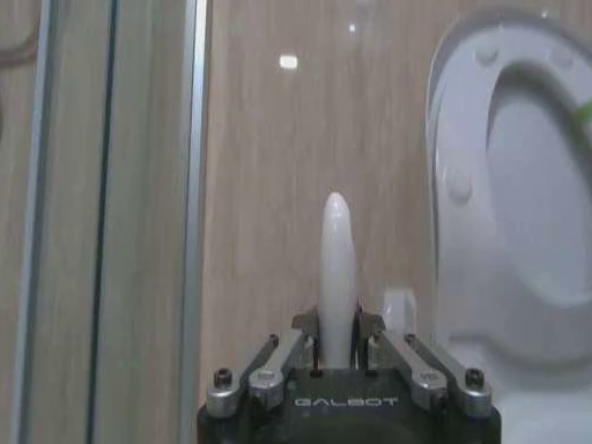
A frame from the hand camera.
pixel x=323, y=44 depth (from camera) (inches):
34.3
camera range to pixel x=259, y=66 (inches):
34.0
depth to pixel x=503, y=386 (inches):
20.8
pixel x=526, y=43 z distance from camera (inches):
24.3
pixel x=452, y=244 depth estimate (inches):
19.2
